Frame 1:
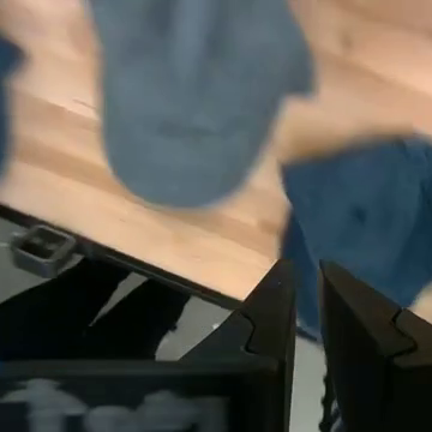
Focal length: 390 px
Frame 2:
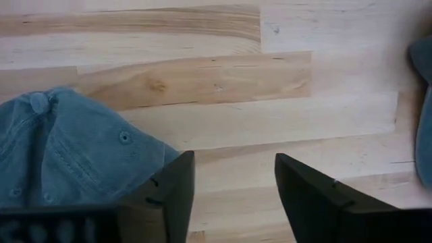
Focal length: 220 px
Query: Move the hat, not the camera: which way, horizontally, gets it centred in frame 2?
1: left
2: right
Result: 2: right
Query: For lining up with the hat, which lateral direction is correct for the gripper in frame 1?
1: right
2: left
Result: 1: right
